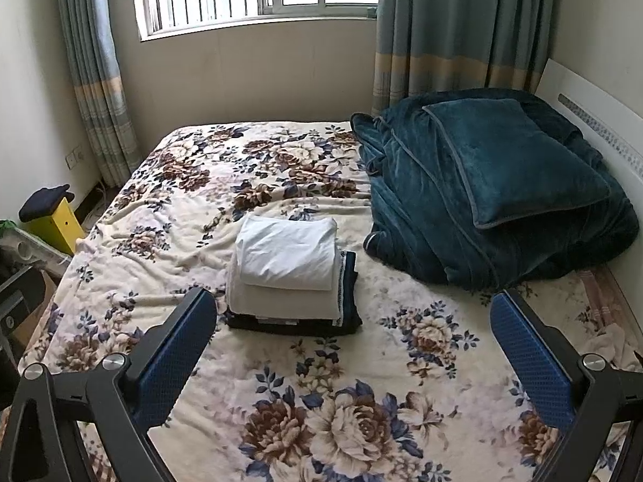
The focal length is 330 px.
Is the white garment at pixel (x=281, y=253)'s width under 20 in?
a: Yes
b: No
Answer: a
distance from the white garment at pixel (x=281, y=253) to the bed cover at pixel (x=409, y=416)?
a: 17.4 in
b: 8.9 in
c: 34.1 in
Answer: a
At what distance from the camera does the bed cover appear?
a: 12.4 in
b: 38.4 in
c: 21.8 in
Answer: c
